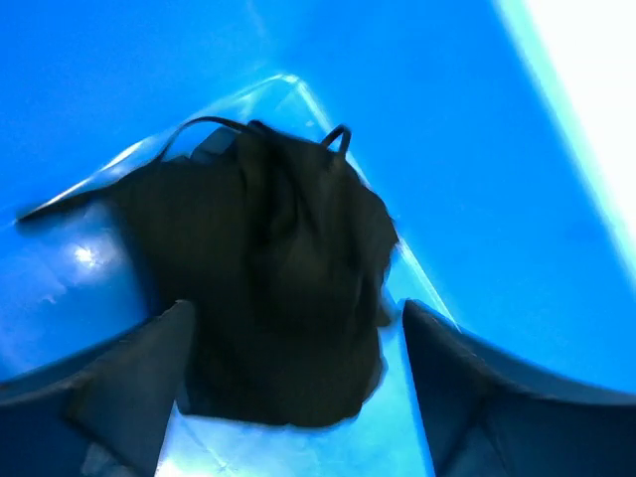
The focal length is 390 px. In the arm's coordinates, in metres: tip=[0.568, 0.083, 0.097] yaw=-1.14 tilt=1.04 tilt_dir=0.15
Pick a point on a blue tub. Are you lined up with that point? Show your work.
Blue tub: pixel (477, 149)
Spot straight below the gripper: (248, 302)
Gap right in the picture ≈ 0.096 m
Gap up in the picture ≈ 0.078 m
Picture right, in the arm's axes = (cos(yaw), sin(yaw)) = (cos(-1.14), sin(-1.14)) = (0.418, -0.909)
Picture up, in the arm's axes = (-sin(yaw), cos(yaw)) = (0.909, 0.418)
Move = gap right × picture right + gap up × picture up = 0.096 × (0.418, -0.909) + 0.078 × (0.909, 0.418) = (0.111, -0.055) m
Goal = tip + move = (0.568, 0.083) + (0.111, -0.055) = (0.679, 0.028) m
Length of the move = √(0.111² + (-0.055)²) = 0.124 m
Lined up (within 0.02 m)? 0.124 ≥ 0.02, so no
